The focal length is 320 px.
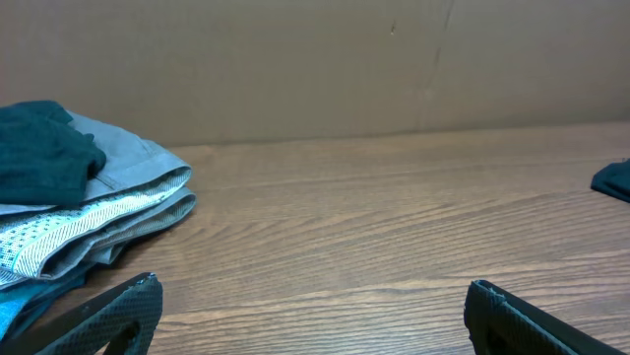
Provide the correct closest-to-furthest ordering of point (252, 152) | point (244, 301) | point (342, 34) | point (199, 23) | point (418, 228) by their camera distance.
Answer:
point (244, 301) → point (418, 228) → point (199, 23) → point (342, 34) → point (252, 152)

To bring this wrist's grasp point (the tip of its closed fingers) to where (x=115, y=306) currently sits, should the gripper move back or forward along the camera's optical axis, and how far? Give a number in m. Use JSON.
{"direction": "back", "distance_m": 0.021}

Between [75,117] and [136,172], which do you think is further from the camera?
[75,117]

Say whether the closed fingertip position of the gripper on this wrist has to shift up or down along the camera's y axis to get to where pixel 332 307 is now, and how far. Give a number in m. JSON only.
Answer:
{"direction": "down", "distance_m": 0.085}

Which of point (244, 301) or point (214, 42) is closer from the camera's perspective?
point (244, 301)

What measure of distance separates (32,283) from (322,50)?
0.480 metres

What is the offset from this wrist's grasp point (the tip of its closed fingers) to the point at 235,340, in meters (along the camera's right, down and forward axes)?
(-0.066, 0.100, 0.168)

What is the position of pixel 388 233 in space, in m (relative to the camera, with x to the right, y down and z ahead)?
(0.086, 0.066, 0.385)

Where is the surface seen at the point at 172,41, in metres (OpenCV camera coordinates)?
(-0.225, -0.213, 0.497)

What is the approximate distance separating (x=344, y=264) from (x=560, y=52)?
64.3 centimetres

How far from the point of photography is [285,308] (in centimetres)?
29.1

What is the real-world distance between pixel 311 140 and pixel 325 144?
0.102ft

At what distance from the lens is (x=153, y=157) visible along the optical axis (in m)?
0.377

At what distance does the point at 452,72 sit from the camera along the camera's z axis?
611 millimetres

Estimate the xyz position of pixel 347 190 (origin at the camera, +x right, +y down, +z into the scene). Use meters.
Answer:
(0.046, 0.018, 0.470)

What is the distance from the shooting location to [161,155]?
38.5 centimetres

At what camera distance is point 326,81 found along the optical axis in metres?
0.575

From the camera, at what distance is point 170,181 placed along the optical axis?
37.5cm

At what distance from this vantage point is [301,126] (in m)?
0.618

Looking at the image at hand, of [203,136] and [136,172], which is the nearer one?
[136,172]

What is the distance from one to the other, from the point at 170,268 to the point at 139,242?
6.5 cm

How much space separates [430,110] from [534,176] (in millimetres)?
225

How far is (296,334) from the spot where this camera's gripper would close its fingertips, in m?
0.199

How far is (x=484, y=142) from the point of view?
2.081ft

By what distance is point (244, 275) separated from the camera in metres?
0.324

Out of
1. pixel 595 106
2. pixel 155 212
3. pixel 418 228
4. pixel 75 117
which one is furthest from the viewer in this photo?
pixel 595 106

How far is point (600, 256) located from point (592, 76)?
523mm
